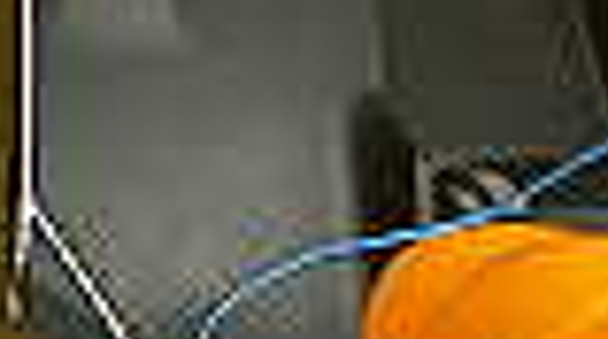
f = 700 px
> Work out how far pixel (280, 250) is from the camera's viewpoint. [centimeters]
approximately 41.0 centimeters
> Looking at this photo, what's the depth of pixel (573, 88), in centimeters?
approximately 54.9 centimeters
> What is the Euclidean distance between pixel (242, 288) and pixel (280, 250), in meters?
approximately 0.038 meters
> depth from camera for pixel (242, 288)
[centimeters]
approximately 38.3 centimeters
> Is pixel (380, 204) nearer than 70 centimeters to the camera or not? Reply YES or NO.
YES
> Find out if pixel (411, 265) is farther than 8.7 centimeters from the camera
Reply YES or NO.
YES
